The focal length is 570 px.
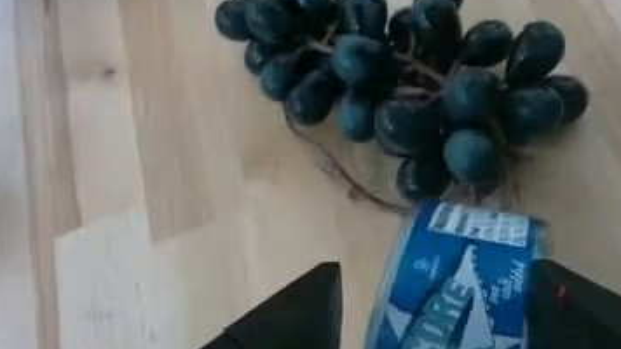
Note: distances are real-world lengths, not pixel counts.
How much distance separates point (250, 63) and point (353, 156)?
60mm

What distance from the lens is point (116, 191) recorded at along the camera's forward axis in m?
0.254

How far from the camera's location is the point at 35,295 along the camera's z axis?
247mm

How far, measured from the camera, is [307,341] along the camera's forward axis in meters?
0.076

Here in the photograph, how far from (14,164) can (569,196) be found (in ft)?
0.799

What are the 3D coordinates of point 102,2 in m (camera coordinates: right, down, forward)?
(-0.104, -0.087, 0.304)

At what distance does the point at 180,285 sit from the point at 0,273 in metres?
0.086

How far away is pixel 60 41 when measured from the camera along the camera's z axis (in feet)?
0.993

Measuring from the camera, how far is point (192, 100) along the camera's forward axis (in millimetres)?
260

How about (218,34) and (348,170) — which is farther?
(218,34)

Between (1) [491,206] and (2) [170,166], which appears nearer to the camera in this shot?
(1) [491,206]

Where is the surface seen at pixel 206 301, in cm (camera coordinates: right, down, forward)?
(-3.8, 4.8, 22.0)

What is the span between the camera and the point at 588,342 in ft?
0.251

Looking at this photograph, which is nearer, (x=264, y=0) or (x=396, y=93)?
(x=396, y=93)

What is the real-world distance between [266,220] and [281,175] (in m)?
0.019

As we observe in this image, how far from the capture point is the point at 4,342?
0.799 ft

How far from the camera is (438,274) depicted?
0.368 feet
